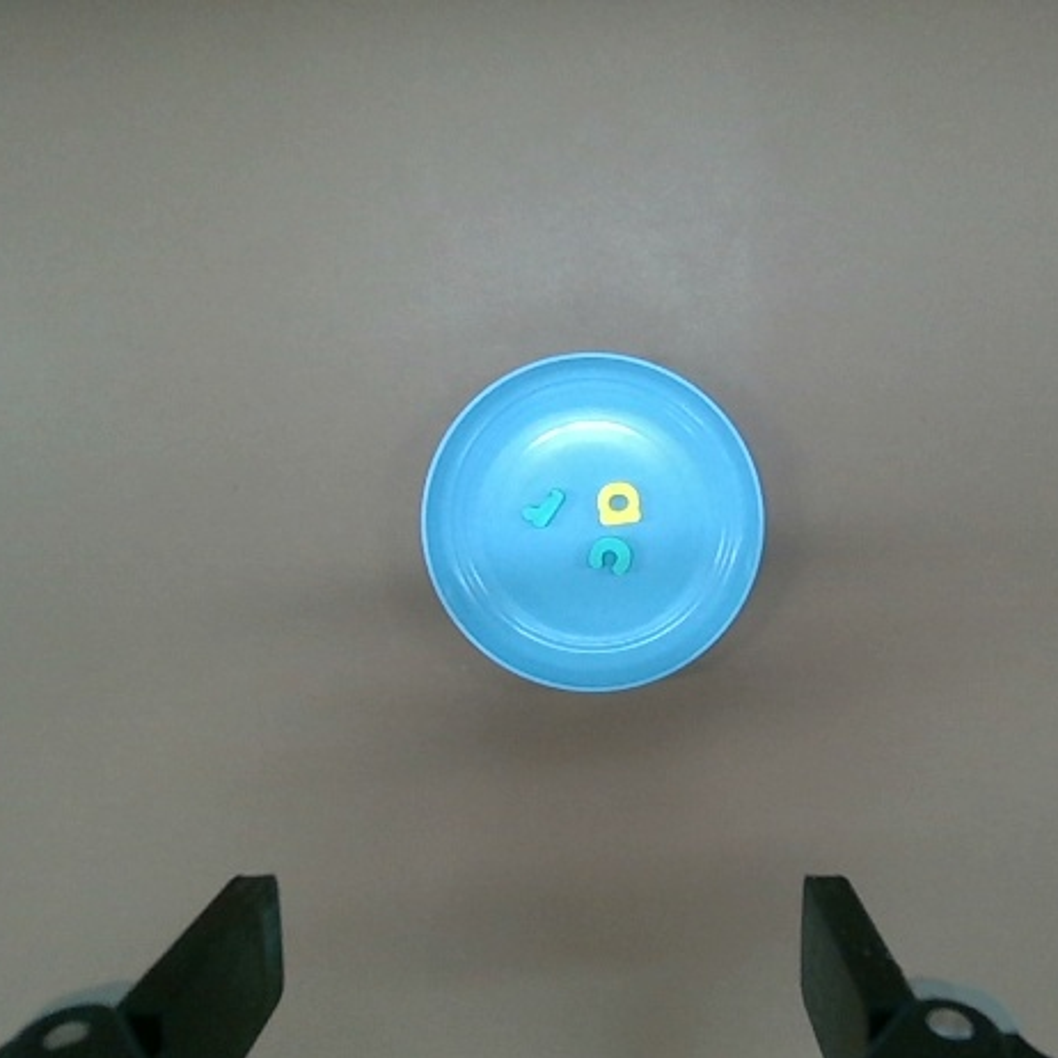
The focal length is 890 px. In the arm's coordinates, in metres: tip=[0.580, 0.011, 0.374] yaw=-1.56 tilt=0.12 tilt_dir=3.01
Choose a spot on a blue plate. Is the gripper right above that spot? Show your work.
Blue plate: pixel (589, 509)
Spot straight below the gripper: (593, 533)
Offset right in the image ~ -0.003 m
Offset up in the image ~ 0.014 m
Image right, in the arm's axes = (cos(yaw), sin(yaw)) = (cos(-1.56), sin(-1.56)) = (0.011, -1.000)
Image up, in the arm's axes = (-sin(yaw), cos(yaw)) = (1.000, 0.011)
Move = offset right * image right + offset up * image up = -0.003 * (0.011, -1.000) + 0.014 * (1.000, 0.011) = (0.014, 0.003) m
Goal = tip + move = (0.580, 0.011) + (0.014, 0.003) = (0.594, 0.014) m
Distance to move = sqrt(0.014**2 + 0.003**2) = 0.014 m
Lined up (within 0.02 m)? 0.014 < 0.02, so yes
